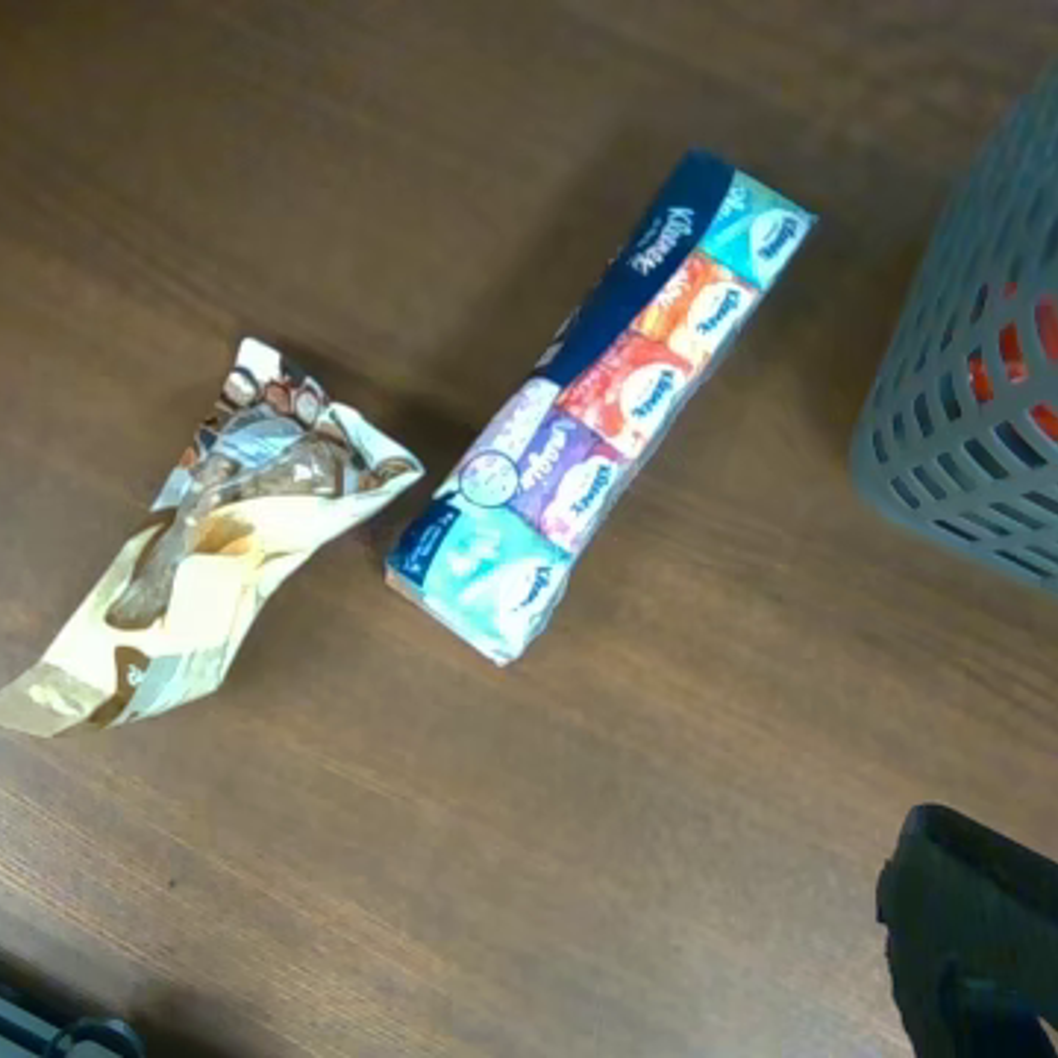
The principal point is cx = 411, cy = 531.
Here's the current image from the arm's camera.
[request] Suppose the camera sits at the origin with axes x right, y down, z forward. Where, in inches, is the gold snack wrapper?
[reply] (-2.1, -1.1, 17.0)
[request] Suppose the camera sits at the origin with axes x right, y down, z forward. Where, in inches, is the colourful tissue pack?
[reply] (1.3, 0.4, 16.5)
